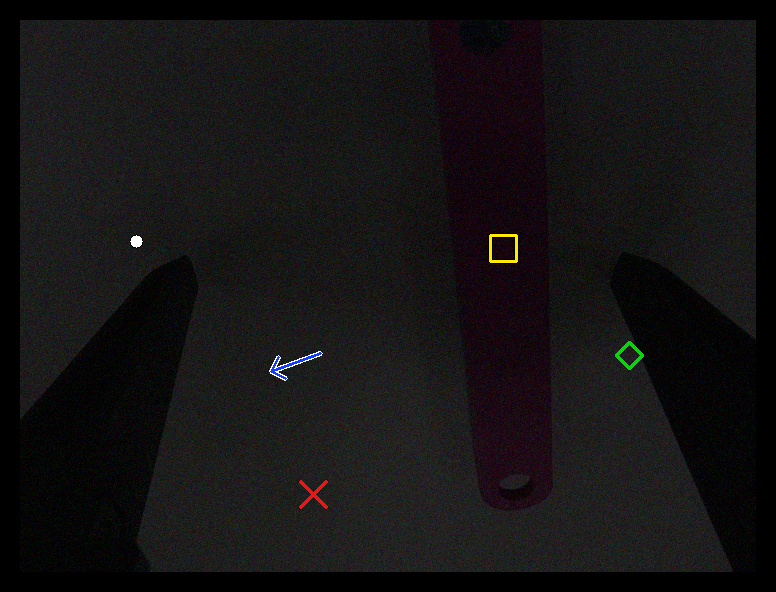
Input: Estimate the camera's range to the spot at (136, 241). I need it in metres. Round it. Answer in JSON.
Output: {"value_m": 0.12}
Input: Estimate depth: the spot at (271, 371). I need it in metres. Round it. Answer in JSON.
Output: {"value_m": 0.14}
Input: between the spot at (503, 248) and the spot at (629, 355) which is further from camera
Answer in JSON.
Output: {"value": "spot at (629, 355)"}
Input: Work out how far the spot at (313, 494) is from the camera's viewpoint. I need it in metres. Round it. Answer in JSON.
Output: {"value_m": 0.16}
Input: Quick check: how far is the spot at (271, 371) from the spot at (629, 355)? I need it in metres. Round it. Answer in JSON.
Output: {"value_m": 0.09}
